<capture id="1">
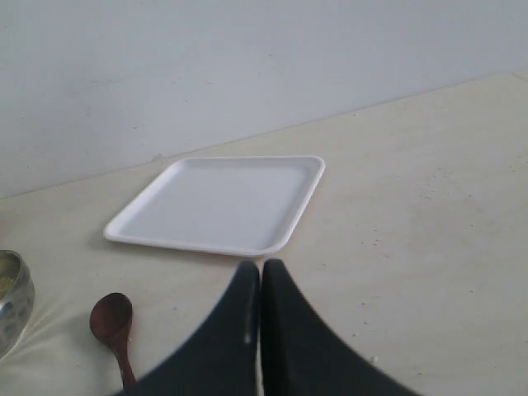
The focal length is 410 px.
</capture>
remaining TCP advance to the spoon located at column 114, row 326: 21.0 cm
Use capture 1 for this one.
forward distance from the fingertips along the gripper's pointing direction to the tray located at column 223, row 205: 38.4 cm
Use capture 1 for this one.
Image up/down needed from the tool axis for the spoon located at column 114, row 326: down
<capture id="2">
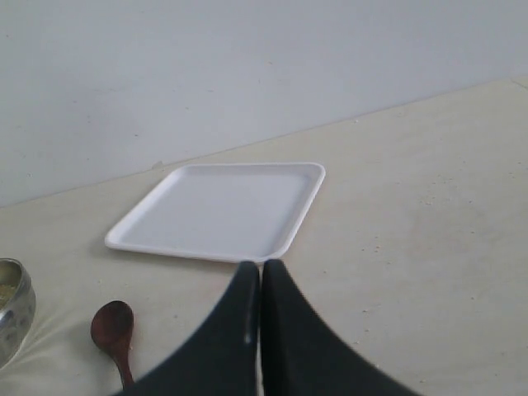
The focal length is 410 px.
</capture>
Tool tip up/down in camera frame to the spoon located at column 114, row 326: down
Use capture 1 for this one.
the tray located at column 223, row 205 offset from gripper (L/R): 4.6 cm to the left
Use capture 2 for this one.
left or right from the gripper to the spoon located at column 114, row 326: left
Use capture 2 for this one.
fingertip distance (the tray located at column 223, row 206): 42.5 cm
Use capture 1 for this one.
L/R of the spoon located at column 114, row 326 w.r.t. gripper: left
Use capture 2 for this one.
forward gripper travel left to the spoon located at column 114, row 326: 21.6 cm
